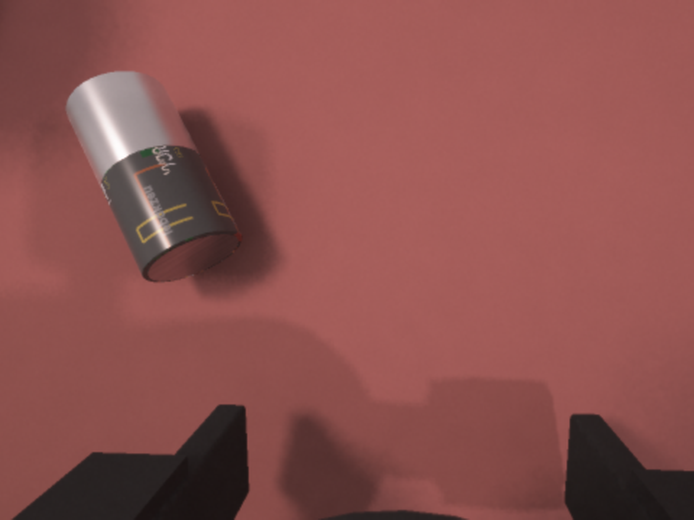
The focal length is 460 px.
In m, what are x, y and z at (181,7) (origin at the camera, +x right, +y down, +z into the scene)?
(-0.051, -0.079, 0.149)

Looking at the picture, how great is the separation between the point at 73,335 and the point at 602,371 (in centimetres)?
14.8

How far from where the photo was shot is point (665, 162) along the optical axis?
11.2 cm

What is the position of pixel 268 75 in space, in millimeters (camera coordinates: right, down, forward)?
(-23, -55, 139)

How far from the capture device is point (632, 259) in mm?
111

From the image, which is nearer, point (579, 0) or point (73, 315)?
point (579, 0)

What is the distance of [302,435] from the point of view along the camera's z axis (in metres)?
0.125

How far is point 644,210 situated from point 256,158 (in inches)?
4.21

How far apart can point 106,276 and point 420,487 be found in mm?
108

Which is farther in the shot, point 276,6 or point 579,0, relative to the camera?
point 276,6

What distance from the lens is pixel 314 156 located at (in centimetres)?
13.3

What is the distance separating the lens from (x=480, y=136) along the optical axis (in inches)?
4.85

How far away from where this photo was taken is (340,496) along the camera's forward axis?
0.396 feet

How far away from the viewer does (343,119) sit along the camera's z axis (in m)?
0.133

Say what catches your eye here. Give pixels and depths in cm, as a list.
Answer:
- battery [152,175]: 11.5 cm

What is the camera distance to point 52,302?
0.480 feet

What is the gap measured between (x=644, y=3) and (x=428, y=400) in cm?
12.1
